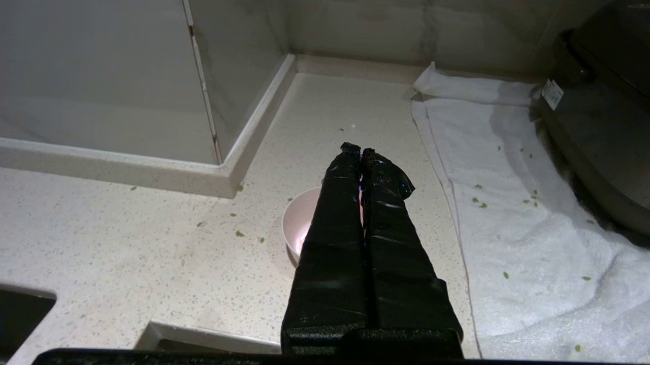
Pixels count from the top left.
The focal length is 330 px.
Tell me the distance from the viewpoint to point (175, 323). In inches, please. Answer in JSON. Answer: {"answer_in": 12.7}
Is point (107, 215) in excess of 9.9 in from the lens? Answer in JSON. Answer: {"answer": true}
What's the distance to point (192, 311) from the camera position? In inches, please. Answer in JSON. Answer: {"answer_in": 13.0}
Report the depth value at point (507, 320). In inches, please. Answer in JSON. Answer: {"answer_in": 13.1}
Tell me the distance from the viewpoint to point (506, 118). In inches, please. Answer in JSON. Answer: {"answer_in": 23.9}
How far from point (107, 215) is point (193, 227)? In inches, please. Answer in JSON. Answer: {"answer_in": 4.4}
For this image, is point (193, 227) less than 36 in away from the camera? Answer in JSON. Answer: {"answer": true}
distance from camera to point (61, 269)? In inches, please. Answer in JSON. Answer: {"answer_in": 14.1}
